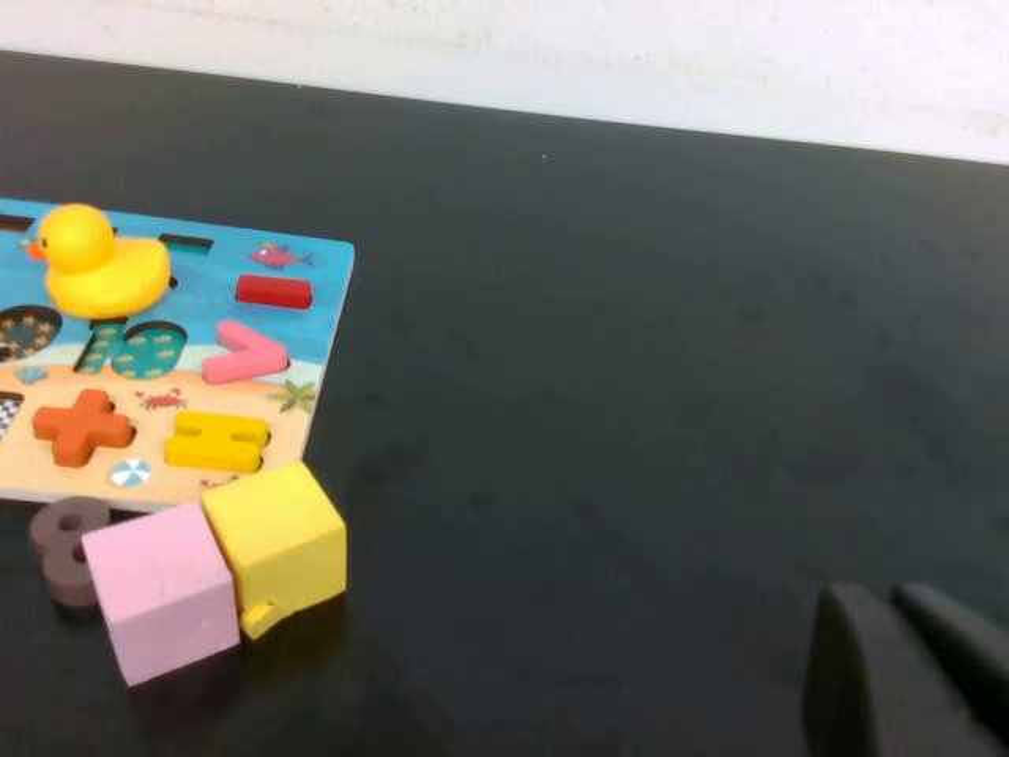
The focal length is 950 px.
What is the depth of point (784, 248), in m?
0.514
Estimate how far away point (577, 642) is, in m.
0.323
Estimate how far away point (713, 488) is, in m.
0.379
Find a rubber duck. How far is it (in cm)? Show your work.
Pixel: (98, 261)
Edges: (72, 316), (114, 235)
Size in the image = sqrt((114 - 72)**2 + (316 - 235)**2) = 91 px
True size ~ 3.7 cm
Distance = focal length * true size / size in the image = 950 * 3.7 / 91 = 38.6 cm
